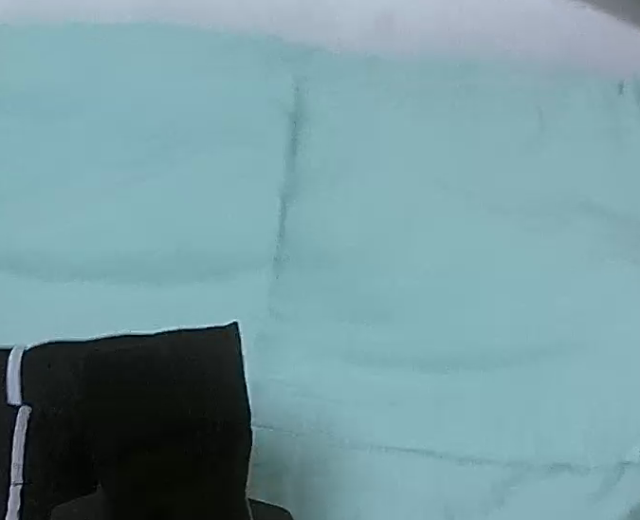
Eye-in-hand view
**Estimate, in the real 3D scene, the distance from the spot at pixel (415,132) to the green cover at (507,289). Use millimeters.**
Roughly 118 millimeters.

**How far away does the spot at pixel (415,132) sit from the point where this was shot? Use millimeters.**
Roughly 373 millimeters.

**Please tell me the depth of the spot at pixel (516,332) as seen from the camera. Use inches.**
Roughly 12.1 inches.

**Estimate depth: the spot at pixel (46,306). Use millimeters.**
Roughly 248 millimeters.

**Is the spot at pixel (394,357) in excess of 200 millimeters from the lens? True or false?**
True.

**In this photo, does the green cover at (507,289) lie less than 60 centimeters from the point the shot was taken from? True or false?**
True.

